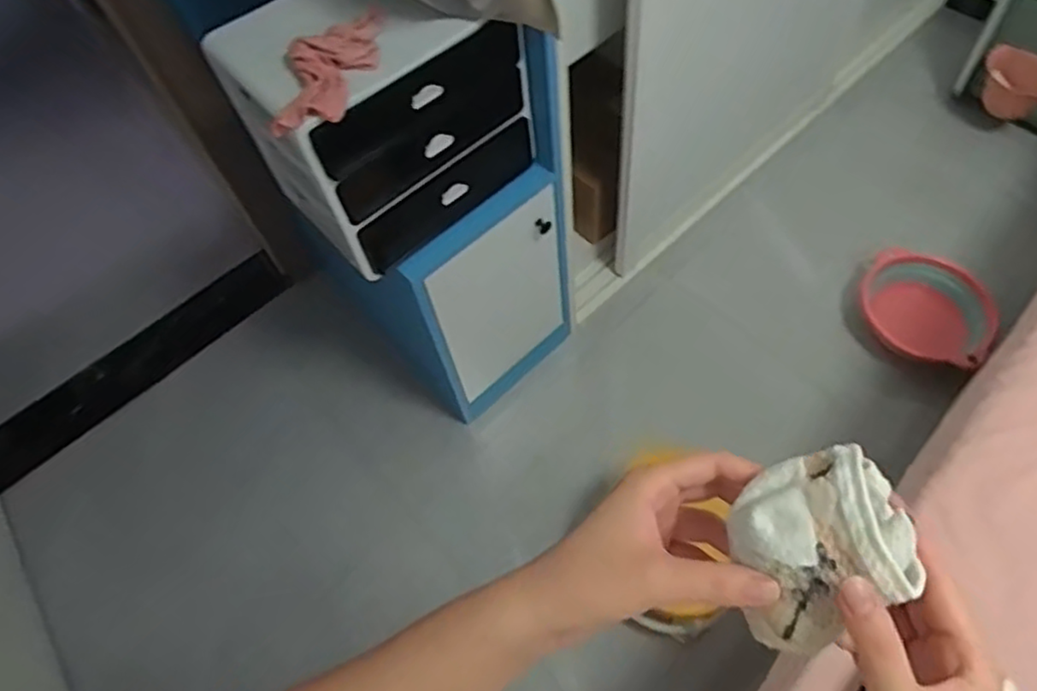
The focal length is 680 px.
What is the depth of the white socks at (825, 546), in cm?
29.7
